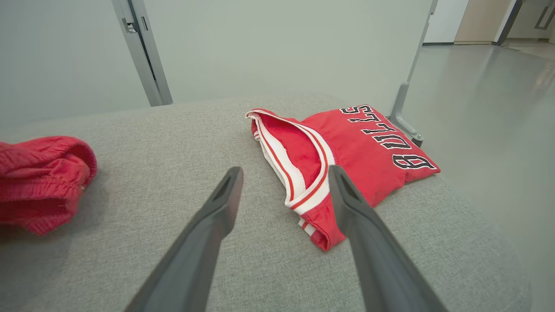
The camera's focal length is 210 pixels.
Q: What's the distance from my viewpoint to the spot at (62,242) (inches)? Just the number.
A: 7.2
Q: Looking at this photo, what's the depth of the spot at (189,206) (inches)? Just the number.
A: 8.5
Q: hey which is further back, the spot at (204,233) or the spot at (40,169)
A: spot at (40,169)
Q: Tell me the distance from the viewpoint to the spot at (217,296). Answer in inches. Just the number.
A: 6.2
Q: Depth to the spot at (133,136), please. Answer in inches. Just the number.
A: 12.4
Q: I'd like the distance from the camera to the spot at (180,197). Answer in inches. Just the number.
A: 8.8
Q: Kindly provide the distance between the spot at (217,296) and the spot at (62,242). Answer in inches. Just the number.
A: 6.0
